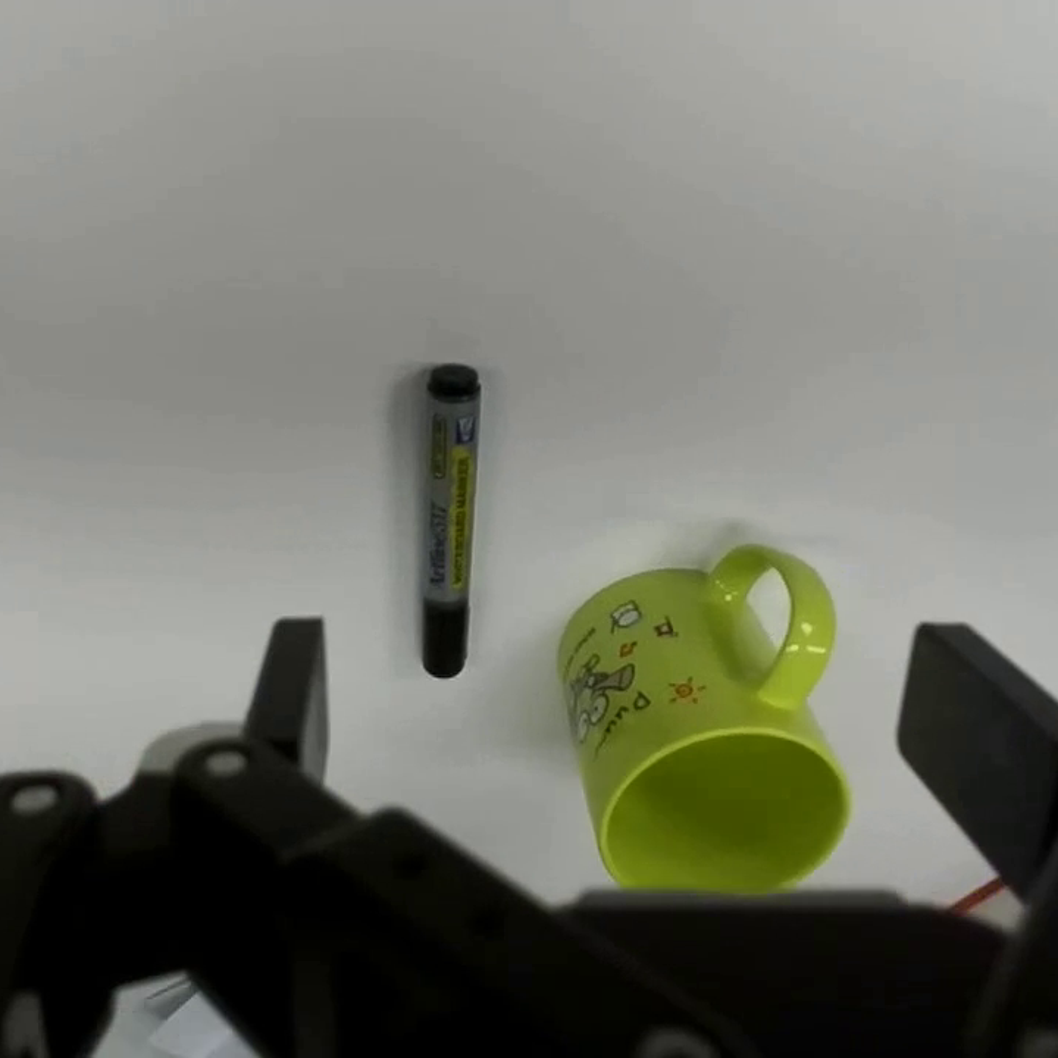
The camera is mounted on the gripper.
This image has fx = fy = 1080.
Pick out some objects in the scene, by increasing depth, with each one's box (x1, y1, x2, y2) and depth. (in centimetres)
- black marker pen: [423, 364, 481, 677]; 36.5 cm
- green mug: [558, 545, 849, 893]; 41.0 cm

